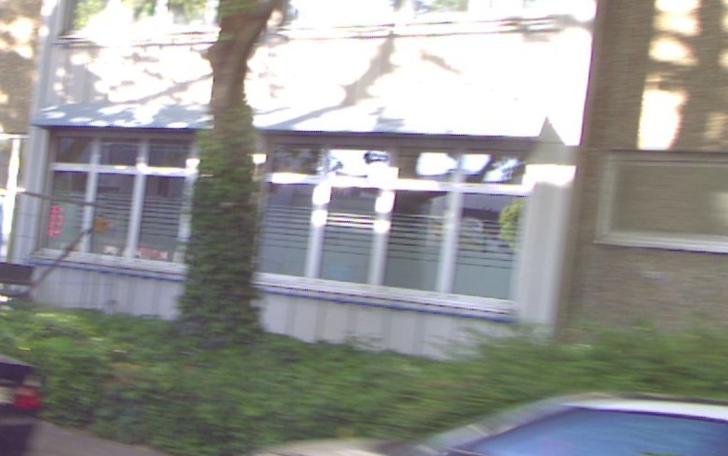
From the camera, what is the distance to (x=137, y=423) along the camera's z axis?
8572mm

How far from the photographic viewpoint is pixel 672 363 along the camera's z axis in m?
8.03

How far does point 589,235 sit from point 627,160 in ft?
3.45

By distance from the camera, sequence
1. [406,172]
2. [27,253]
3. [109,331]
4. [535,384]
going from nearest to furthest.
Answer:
[535,384]
[109,331]
[27,253]
[406,172]

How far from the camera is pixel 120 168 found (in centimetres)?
1512

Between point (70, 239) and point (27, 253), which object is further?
point (27, 253)

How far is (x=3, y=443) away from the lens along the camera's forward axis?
19.8ft

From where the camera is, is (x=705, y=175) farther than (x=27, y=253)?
No

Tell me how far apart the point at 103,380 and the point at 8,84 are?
970 cm

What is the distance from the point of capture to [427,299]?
13.2 metres

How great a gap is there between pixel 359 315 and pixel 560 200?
119 inches

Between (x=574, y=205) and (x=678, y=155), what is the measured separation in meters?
1.36

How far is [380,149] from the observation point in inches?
555

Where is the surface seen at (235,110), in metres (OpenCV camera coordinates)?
(-1.45, -1.26, 10.33)

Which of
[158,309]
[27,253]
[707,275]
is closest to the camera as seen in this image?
[707,275]

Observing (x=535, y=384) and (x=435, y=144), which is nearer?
(x=535, y=384)

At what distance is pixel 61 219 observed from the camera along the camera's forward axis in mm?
15739

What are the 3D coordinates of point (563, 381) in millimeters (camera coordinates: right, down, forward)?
(1587, 1218, 7960)

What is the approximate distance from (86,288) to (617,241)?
8.09 metres

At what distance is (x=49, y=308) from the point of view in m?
13.1

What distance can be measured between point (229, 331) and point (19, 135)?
8.70 metres

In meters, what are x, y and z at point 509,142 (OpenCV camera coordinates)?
(1.84, -1.05, 12.94)

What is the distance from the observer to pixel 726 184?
583 inches
